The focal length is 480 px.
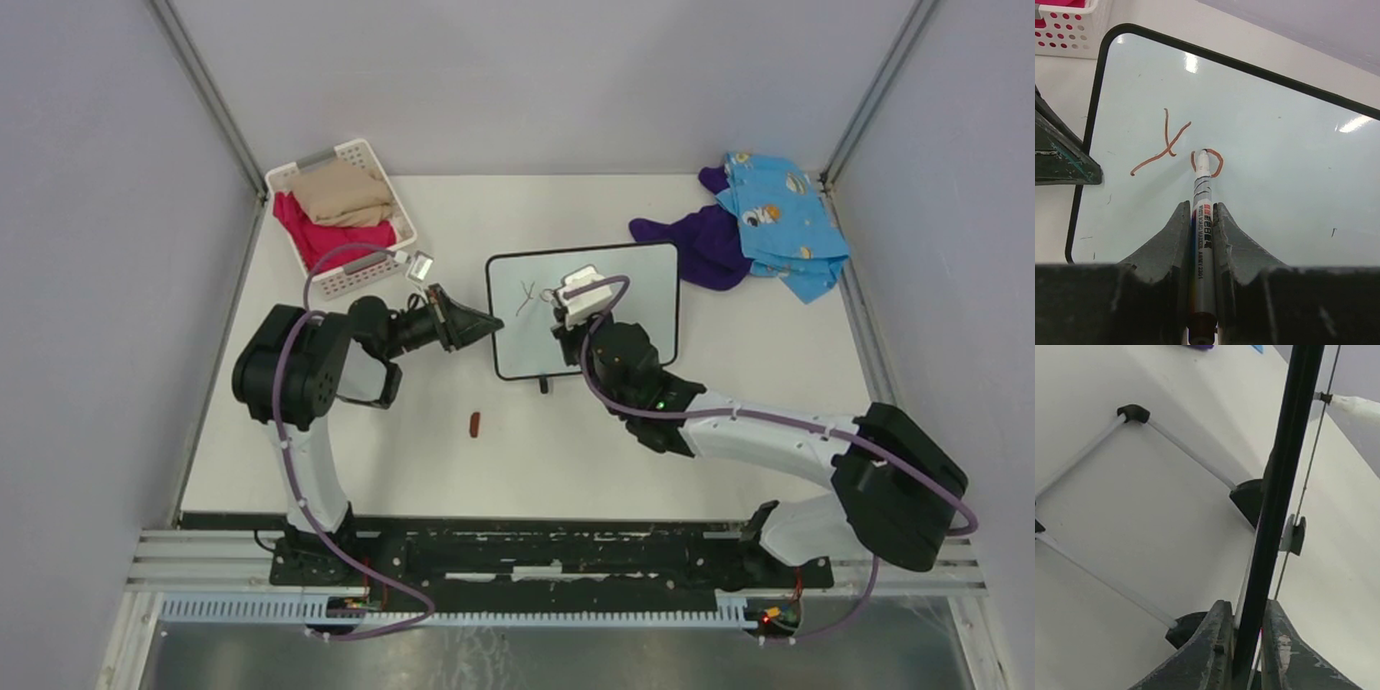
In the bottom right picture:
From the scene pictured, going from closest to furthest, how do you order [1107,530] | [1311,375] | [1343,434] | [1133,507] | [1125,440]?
[1311,375] → [1107,530] → [1133,507] → [1125,440] → [1343,434]

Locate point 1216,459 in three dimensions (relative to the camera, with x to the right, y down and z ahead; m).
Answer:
(0.009, -0.048, 0.402)

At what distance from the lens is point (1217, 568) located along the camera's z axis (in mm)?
322

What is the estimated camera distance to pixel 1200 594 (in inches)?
11.62

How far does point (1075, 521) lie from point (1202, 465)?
0.14 meters

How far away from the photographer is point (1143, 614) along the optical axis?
0.26 metres

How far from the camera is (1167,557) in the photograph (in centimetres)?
29.4

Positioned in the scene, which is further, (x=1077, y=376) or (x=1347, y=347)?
(x=1347, y=347)

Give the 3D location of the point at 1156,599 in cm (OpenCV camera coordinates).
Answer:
(-2.8, 4.6, 26.9)

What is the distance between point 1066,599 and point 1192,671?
0.513ft

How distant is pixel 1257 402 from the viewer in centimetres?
53.1

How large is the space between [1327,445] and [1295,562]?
0.27m

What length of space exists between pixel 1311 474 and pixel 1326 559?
0.12 meters

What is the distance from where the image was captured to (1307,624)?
35.8cm

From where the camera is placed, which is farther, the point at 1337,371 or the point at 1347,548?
the point at 1337,371

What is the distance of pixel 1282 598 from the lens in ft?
1.17

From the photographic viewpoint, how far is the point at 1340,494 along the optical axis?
1.842ft

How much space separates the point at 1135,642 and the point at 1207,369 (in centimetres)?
32.4

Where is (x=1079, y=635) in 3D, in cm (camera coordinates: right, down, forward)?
(-5.9, 5.5, 22.3)

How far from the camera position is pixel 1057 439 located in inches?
11.34

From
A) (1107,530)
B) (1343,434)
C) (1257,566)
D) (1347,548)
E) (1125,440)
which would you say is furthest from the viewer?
(1343,434)

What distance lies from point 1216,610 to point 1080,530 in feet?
0.49
